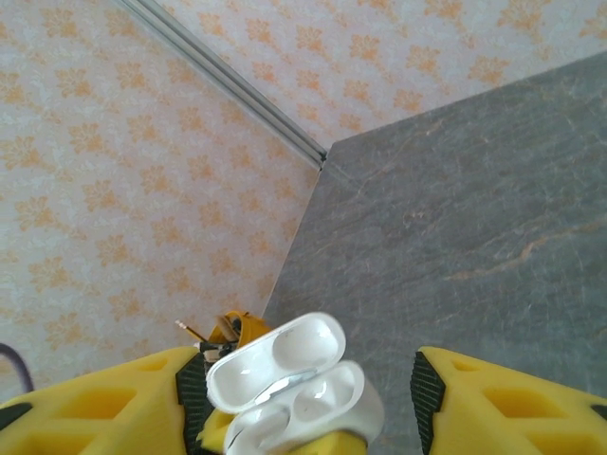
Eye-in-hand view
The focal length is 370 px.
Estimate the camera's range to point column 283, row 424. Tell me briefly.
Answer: Along the camera's viewing axis, point column 283, row 424 is 13.4 cm out.
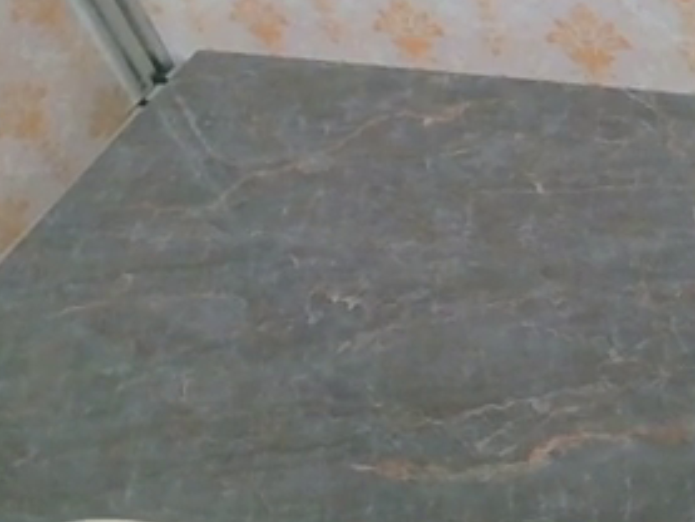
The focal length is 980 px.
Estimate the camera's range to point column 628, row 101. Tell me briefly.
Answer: Along the camera's viewing axis, point column 628, row 101 is 63.6 cm out.
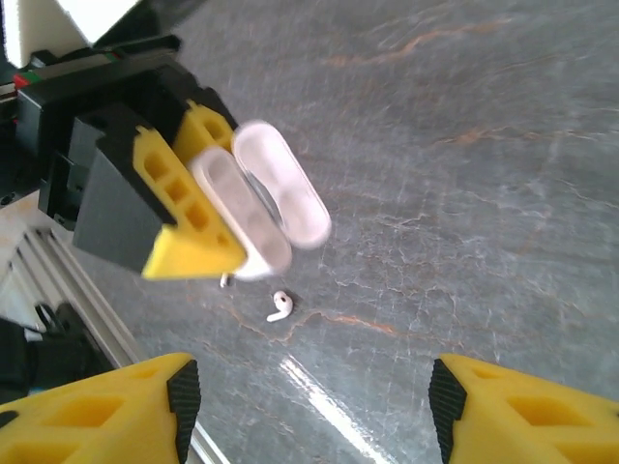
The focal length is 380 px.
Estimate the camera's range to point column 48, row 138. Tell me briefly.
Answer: Along the camera's viewing axis, point column 48, row 138 is 12.7 cm out.
